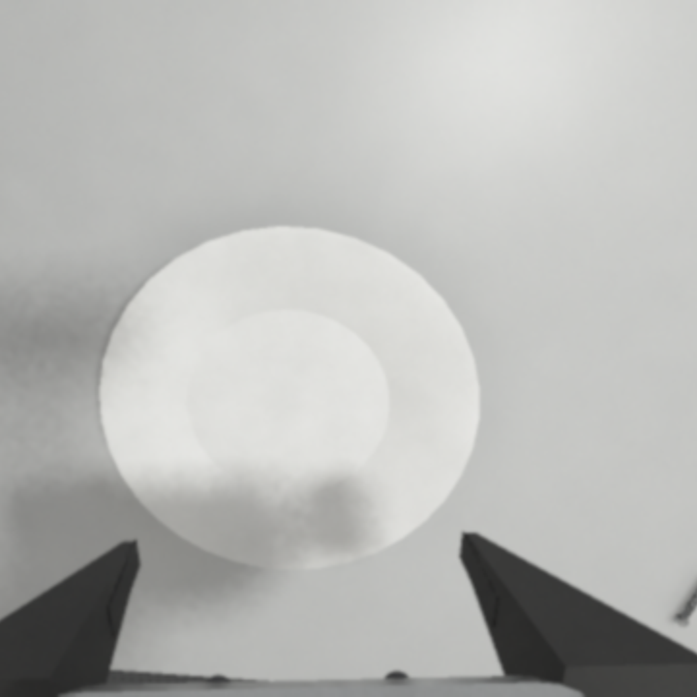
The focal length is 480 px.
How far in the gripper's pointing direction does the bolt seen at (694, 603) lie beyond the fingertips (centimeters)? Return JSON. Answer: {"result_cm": 7.6}
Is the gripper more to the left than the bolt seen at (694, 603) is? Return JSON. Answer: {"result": true}
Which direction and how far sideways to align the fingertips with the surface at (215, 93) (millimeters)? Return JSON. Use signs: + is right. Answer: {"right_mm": -32}
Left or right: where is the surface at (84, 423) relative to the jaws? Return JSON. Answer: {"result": "left"}
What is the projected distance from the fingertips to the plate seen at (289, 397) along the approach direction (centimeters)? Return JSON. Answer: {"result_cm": 8.7}
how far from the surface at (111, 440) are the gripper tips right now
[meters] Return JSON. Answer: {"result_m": 0.117}
